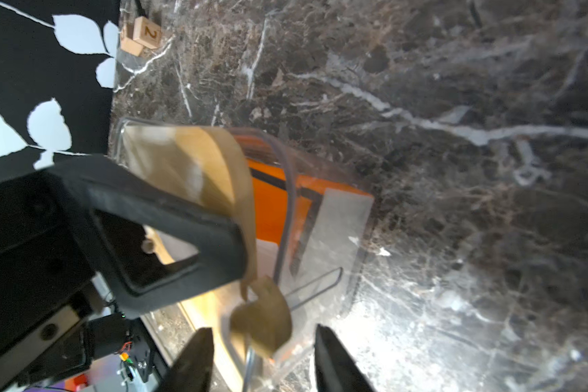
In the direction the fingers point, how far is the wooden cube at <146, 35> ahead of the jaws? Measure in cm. Around 37.1 centimetres
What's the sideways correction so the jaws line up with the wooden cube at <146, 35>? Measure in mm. Left: 184 millimetres
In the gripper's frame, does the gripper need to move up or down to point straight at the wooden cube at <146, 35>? Up
